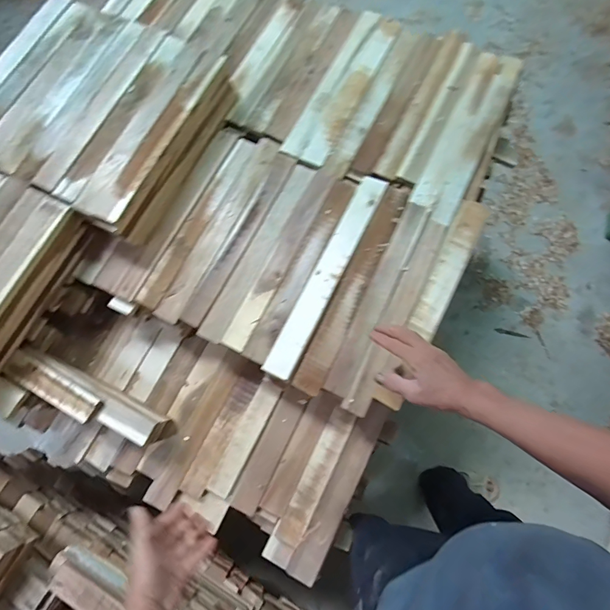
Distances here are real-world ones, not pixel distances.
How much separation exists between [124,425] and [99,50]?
77.4 cm

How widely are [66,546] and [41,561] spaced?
48 mm

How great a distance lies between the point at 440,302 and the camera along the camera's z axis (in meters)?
0.748

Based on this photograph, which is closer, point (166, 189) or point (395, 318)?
point (395, 318)

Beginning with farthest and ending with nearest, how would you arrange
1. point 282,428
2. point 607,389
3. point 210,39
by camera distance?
point 607,389, point 210,39, point 282,428

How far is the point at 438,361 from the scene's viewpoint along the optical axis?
1.771 feet

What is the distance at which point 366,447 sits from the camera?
77.3cm

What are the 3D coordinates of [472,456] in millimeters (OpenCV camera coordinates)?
(587, 532, 1342)

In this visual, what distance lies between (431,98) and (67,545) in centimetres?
124.3

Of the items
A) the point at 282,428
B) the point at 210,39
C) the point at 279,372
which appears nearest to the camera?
the point at 279,372

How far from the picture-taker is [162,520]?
56.4 centimetres

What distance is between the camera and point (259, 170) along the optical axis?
82.7cm

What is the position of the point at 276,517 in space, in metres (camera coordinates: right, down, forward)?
(-0.056, 0.409, 0.739)

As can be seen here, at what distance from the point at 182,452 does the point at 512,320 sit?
1.280m

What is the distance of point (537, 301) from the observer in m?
1.502

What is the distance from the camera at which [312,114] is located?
2.818ft

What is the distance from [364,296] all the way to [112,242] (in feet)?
1.702

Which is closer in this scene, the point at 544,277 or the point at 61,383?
the point at 61,383

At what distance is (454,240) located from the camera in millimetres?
787

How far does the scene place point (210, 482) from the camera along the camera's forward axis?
74.4 cm

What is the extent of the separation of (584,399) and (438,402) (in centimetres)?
124.1

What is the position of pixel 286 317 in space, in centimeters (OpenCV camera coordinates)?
(-3.6, 2.4, 74.1)
